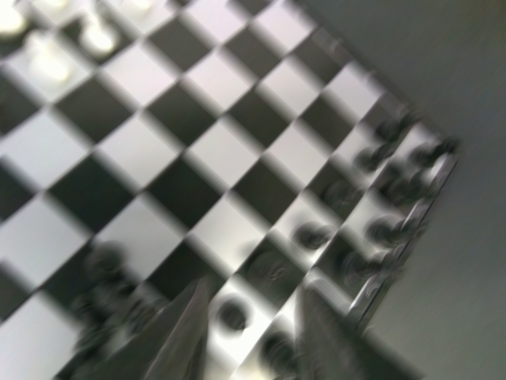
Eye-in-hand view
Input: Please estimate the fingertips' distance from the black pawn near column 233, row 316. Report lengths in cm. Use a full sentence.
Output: The black pawn near column 233, row 316 is located 5.8cm from the end effector's fingertips.
